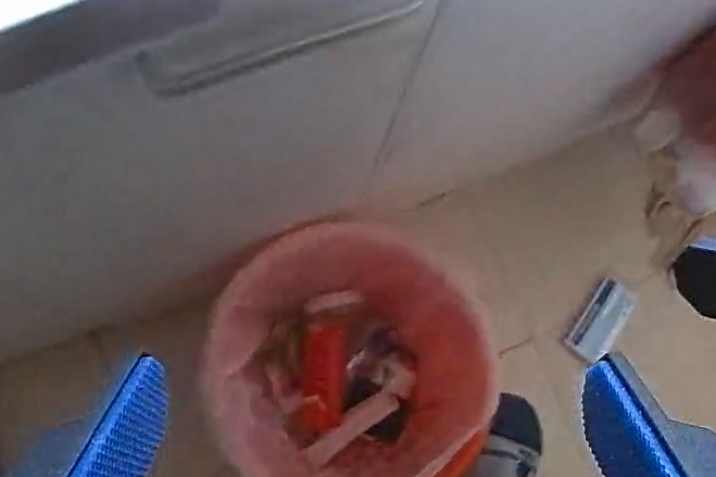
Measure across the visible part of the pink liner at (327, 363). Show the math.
Real size ≈ 30.9 cm
Edge pixels: (229, 282), (462, 476)
Size in the image = √((462 - 229)² + (476 - 282)²) = 303 px
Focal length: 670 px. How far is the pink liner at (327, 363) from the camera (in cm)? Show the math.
Depth = focal length × real size / size in the image = 670 × 30.9 / 303 = 68.3 cm
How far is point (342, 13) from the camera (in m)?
0.28
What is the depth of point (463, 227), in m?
0.99
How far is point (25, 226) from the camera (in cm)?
37.1
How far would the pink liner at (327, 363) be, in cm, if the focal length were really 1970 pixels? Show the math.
Depth = focal length × real size / size in the image = 1970 × 30.9 / 303 = 200.9 cm
